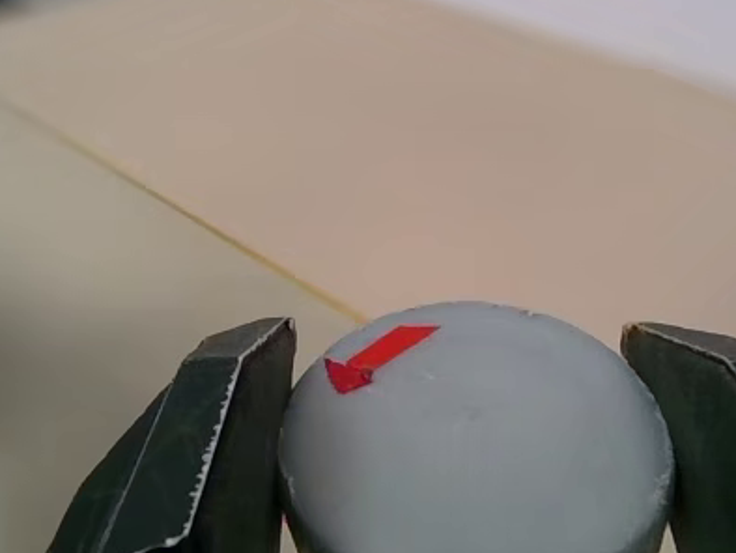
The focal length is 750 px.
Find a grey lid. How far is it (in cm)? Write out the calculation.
Pixel: (479, 494)
Endpoints: (283, 476), (671, 476)
Size in the image = 671 - 283 = 388 px
Physical size ≈ 4.3 cm
Depth = focal length * physical size / size in the image = 750 * 4.3 / 388 = 8.3 cm
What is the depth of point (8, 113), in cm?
55.0
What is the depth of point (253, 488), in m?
0.075
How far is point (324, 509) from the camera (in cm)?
7.8
